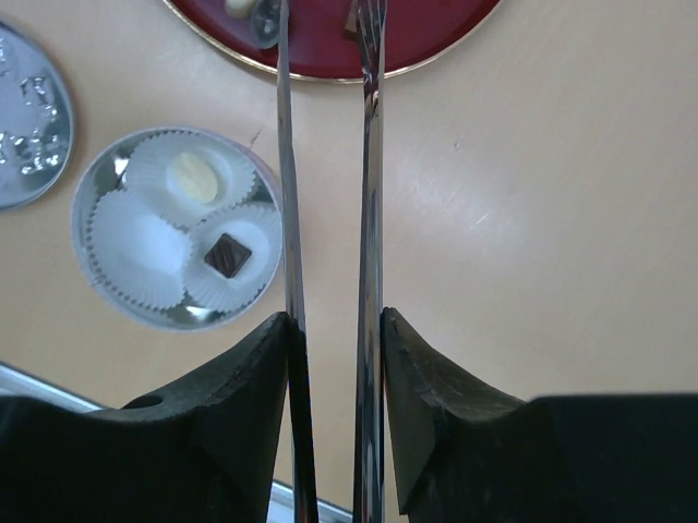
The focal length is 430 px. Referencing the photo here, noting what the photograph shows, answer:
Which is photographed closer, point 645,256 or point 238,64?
point 238,64

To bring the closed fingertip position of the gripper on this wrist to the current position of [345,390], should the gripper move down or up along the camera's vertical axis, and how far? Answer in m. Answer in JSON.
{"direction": "down", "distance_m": 0.091}

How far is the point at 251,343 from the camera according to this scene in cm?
11.0

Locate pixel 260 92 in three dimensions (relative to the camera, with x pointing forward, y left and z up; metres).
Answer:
(0.323, 0.068, 0.130)

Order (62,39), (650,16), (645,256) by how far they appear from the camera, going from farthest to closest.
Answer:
(645,256) > (650,16) > (62,39)

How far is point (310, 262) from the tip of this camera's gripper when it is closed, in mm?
207

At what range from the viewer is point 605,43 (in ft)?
1.099

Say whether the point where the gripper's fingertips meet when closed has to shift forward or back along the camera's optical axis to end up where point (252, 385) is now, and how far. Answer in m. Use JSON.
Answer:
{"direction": "back", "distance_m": 0.063}

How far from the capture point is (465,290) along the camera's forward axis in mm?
369

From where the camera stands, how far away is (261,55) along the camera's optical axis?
30.5cm

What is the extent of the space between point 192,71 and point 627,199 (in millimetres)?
367

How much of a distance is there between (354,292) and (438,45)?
7.90 inches

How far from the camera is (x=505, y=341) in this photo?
1.255ft

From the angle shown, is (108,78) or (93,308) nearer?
(108,78)

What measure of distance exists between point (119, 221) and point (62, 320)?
11.0cm

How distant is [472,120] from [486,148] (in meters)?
0.025

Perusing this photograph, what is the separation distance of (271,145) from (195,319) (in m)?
0.143

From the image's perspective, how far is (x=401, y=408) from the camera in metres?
0.079

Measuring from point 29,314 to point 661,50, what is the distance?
54.6cm

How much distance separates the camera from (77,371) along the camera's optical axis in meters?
0.353

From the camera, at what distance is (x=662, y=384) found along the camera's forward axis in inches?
15.97

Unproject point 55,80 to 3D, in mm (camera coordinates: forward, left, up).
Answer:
(304, 211, 132)

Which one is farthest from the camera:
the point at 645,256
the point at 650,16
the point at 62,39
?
the point at 645,256

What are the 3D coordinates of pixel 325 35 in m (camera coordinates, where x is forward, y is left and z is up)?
(0.315, 0.019, 0.169)

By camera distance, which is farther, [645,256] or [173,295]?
[645,256]

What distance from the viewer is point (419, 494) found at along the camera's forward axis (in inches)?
2.74

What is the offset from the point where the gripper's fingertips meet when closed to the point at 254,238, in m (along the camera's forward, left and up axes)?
(0.185, 0.069, 0.040)
